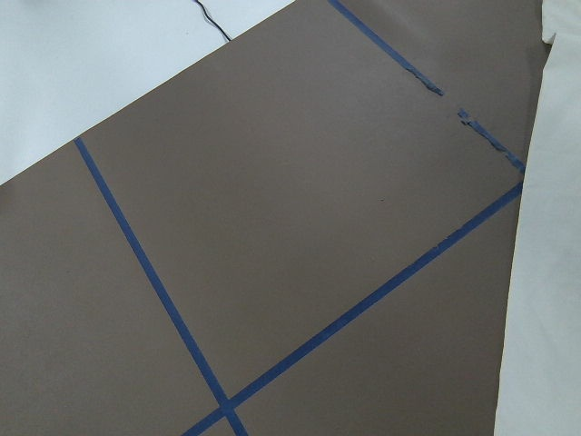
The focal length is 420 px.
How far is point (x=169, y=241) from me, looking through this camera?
19.3 inches.

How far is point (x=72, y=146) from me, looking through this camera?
22.2 inches.

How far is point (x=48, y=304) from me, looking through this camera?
18.9 inches.

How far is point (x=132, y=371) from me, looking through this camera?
17.3 inches.

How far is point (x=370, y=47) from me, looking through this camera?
21.9 inches.

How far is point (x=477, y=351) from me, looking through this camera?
15.8 inches.

